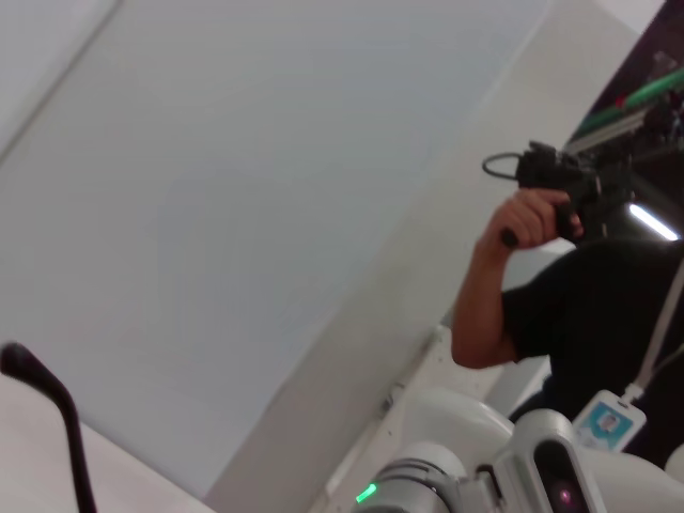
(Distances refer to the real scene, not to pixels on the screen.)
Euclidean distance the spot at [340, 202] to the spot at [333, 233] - 3.3 cm
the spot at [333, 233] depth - 68.4 cm
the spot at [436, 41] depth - 67.6 cm
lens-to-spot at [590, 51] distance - 149.8 cm
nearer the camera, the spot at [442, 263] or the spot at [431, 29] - the spot at [431, 29]
